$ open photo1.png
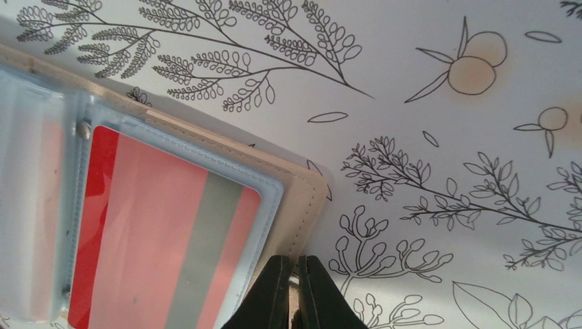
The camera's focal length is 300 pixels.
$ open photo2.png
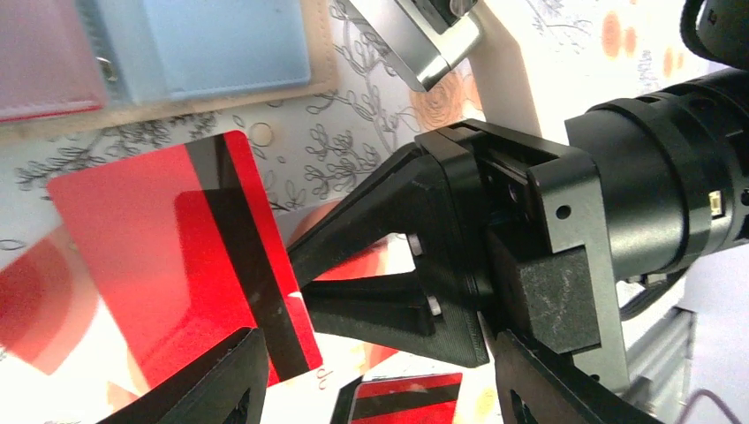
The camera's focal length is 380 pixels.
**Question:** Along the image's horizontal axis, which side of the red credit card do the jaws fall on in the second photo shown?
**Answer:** right

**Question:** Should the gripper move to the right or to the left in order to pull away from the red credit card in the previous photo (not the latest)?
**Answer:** right

